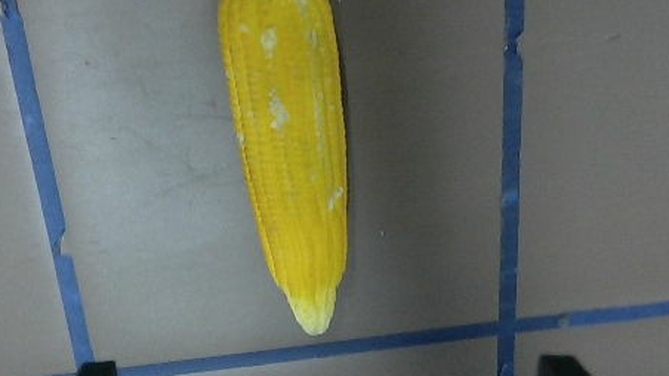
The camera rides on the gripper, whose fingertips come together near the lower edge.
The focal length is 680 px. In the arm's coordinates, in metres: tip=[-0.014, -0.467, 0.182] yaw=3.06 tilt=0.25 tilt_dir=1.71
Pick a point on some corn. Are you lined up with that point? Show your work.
Corn: at (276, 22)
Where the gripper would land: (278, 145)
Gap right in the picture ≈ -0.001 m
Gap up in the picture ≈ 0.055 m
Picture right, in the arm's axes = (cos(yaw), sin(yaw)) = (cos(3.06), sin(3.06)) = (-0.997, 0.082)
Picture up, in the arm's axes = (-sin(yaw), cos(yaw)) = (-0.082, -0.997)
Move = gap right × picture right + gap up × picture up = -0.001 × (-0.997, 0.082) + 0.055 × (-0.082, -0.997) = (-0.004, -0.055) m
Goal = tip + move = (-0.014, -0.467) + (-0.004, -0.055) = (-0.018, -0.522) m
Length of the move = √((-0.004)² + (-0.055)²) = 0.055 m
Lined up (within 0.02 m)? 0.055 ≥ 0.02, so no
